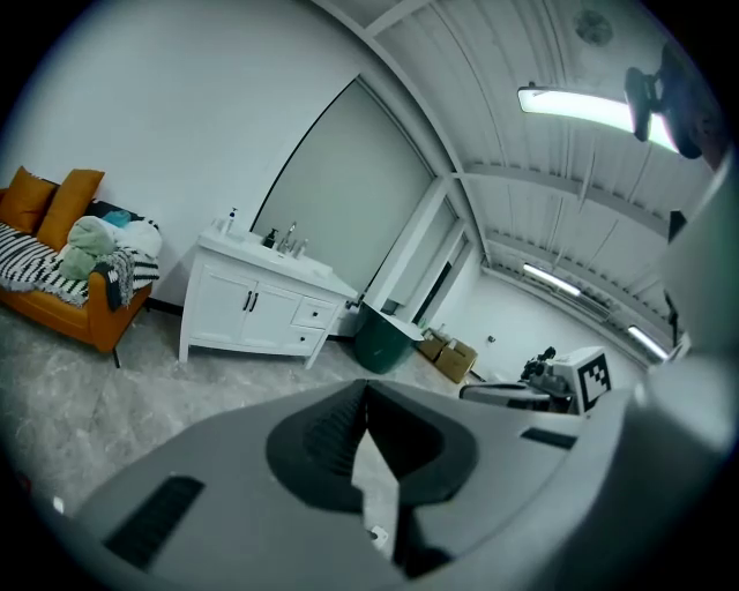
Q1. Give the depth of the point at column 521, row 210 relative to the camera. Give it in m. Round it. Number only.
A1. 2.0

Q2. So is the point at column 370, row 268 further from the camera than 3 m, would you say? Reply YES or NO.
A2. NO

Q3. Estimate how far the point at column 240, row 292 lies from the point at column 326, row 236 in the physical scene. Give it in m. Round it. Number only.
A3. 1.0

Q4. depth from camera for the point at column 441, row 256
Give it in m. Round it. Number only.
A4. 2.9

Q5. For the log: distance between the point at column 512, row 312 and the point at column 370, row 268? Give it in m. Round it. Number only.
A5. 4.0

